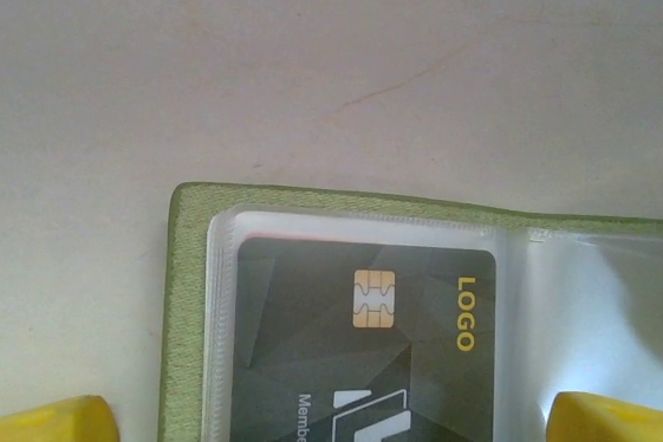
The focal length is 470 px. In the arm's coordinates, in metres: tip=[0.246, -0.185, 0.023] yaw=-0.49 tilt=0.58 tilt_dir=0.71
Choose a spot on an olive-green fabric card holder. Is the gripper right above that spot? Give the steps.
Olive-green fabric card holder: at (183, 353)
Spot straight below the gripper: (327, 418)
Error right in the image ≈ -0.027 m
Error up in the image ≈ 0.015 m
Image right, in the arm's axes = (cos(yaw), sin(yaw)) = (cos(-0.49), sin(-0.49)) = (0.882, -0.471)
Image up, in the arm's axes = (-sin(yaw), cos(yaw)) = (0.471, 0.882)
Move = error right * image right + error up * image up = -0.027 * (0.882, -0.471) + 0.015 * (0.471, 0.882) = (-0.017, 0.026) m
Target = tip + move = (0.246, -0.185) + (-0.017, 0.026) = (0.229, -0.159) m
Length of the move = sqrt((-0.017)^2 + 0.026^2) = 0.031 m
Lined up (within 0.02 m)? 0.031 >= 0.02, so no
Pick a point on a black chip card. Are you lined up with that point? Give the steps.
Black chip card: at (366, 376)
Spot straight below the gripper: (327, 418)
Error right in the image ≈ 0.006 m
Error up in the image ≈ 0.010 m
Image right, in the arm's axes = (cos(yaw), sin(yaw)) = (cos(-0.49), sin(-0.49)) = (0.882, -0.471)
Image up, in the arm's axes = (-sin(yaw), cos(yaw)) = (0.471, 0.882)
Move = error right * image right + error up * image up = 0.006 * (0.882, -0.471) + 0.010 * (0.471, 0.882) = (0.010, 0.006) m
Target = tip + move = (0.246, -0.185) + (0.010, 0.006) = (0.256, -0.179) m
Length of the move = sqrt(0.010^2 + 0.006^2) = 0.012 m
Lined up (within 0.02 m)? 0.012 < 0.02, so yes
